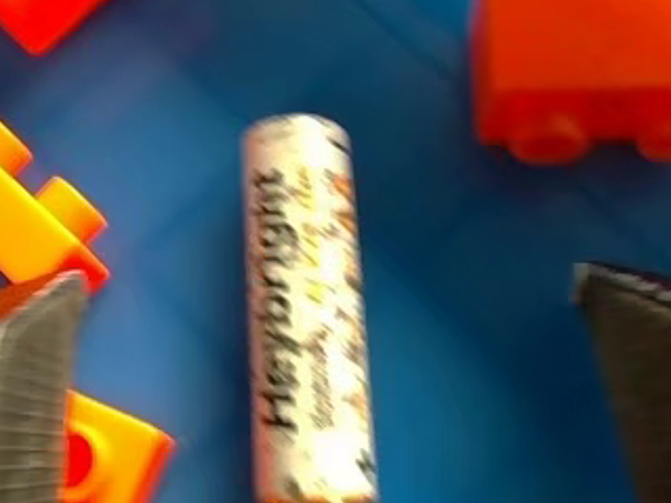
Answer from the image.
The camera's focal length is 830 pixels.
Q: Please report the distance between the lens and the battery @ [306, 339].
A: around 9.9 cm
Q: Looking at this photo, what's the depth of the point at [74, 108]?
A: around 12.1 cm
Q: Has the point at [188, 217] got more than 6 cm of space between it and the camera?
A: yes
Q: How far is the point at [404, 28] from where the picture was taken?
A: around 12.4 cm
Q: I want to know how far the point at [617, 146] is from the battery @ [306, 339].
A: around 5.2 cm
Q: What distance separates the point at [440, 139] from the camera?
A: around 11.9 cm
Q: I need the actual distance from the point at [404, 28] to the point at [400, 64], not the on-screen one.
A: around 0.6 cm
